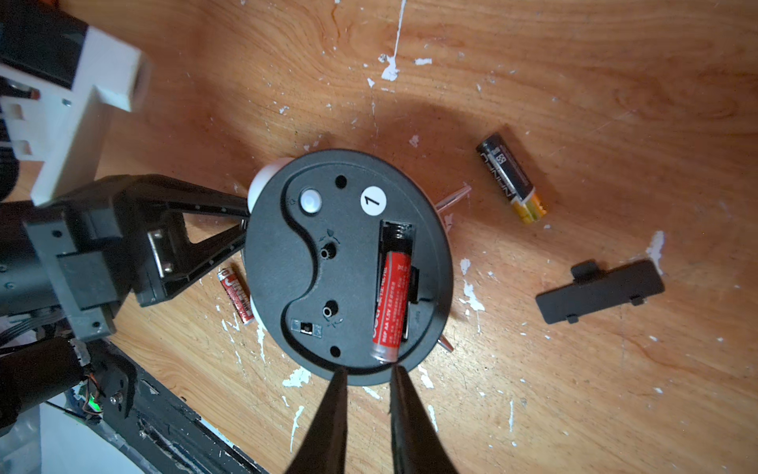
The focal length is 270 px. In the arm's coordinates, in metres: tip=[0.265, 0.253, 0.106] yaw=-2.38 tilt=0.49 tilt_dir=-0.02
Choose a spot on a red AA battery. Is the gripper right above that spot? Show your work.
Red AA battery: pixel (391, 300)
Spot straight below the gripper: (393, 344)
Offset right in the image ≈ -0.002 m
Offset up in the image ≈ 0.018 m
Image right, in the arm's axes = (cos(yaw), sin(yaw)) = (cos(-2.38), sin(-2.38)) = (-0.724, -0.690)
Image up, in the arm's axes = (-sin(yaw), cos(yaw)) = (0.690, -0.724)
Move = offset right × image right + offset up × image up = -0.002 × (-0.724, -0.690) + 0.018 × (0.690, -0.724) = (0.014, -0.012) m
Goal = tip + move = (0.265, 0.253) + (0.014, -0.012) = (0.279, 0.241) m
Length of the move = √(0.014² + (-0.012)²) = 0.018 m
Lined up (within 0.02 m)? 0.018 < 0.02, so yes
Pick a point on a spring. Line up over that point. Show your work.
Spring: pixel (398, 233)
Spot straight below the gripper: (393, 344)
Offset right in the image ≈ -0.002 m
Offset up in the image ≈ 0.046 m
Image right, in the arm's axes = (cos(yaw), sin(yaw)) = (cos(-2.38), sin(-2.38)) = (-0.724, -0.690)
Image up, in the arm's axes = (-sin(yaw), cos(yaw)) = (0.690, -0.724)
Move = offset right × image right + offset up × image up = -0.002 × (-0.724, -0.690) + 0.046 × (0.690, -0.724) = (0.033, -0.032) m
Goal = tip + move = (0.265, 0.253) + (0.033, -0.032) = (0.298, 0.221) m
Length of the move = √(0.033² + (-0.032)²) = 0.046 m
Already lined up (within 0.02 m)? 0.046 ≥ 0.02, so no
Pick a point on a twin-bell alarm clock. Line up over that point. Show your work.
Twin-bell alarm clock: pixel (349, 267)
Spot straight below the gripper: (393, 344)
Offset right in the image ≈ -0.028 m
Offset up in the image ≈ 0.028 m
Image right, in the arm's axes = (cos(yaw), sin(yaw)) = (cos(-2.38), sin(-2.38)) = (-0.724, -0.690)
Image up, in the arm's axes = (-sin(yaw), cos(yaw)) = (0.690, -0.724)
Move = offset right × image right + offset up × image up = -0.028 × (-0.724, -0.690) + 0.028 × (0.690, -0.724) = (0.040, -0.001) m
Goal = tip + move = (0.265, 0.253) + (0.040, -0.001) = (0.305, 0.252) m
Length of the move = √(0.040² + (-0.001)²) = 0.040 m
Already lined up (within 0.02 m)? 0.040 ≥ 0.02, so no
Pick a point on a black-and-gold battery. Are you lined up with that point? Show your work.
Black-and-gold battery: pixel (510, 179)
Spot straight below the gripper: (393, 344)
Offset right in the image ≈ 0.049 m
Offset up in the image ≈ 0.070 m
Image right, in the arm's axes = (cos(yaw), sin(yaw)) = (cos(-2.38), sin(-2.38)) = (-0.724, -0.690)
Image up, in the arm's axes = (-sin(yaw), cos(yaw)) = (0.690, -0.724)
Move = offset right × image right + offset up × image up = 0.049 × (-0.724, -0.690) + 0.070 × (0.690, -0.724) = (0.013, -0.084) m
Goal = tip + move = (0.265, 0.253) + (0.013, -0.084) = (0.278, 0.169) m
Length of the move = √(0.013² + (-0.084)²) = 0.085 m
Lined up (within 0.02 m)? 0.085 ≥ 0.02, so no
